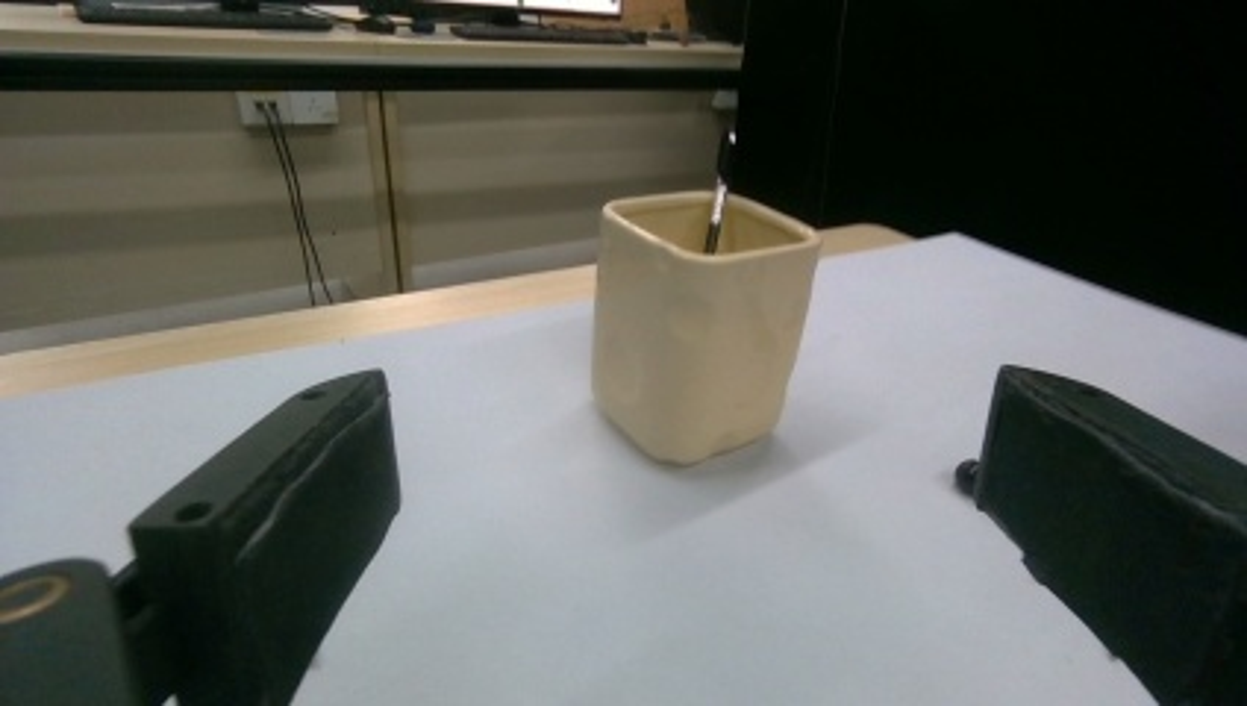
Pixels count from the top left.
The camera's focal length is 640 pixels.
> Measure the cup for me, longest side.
About 13.8 cm
